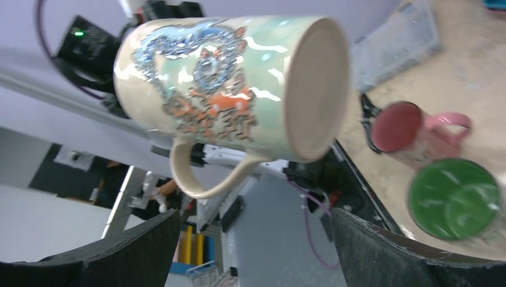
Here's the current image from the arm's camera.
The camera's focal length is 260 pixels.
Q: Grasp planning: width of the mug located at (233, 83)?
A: approximately 106 millimeters
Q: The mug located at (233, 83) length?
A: approximately 156 millimeters
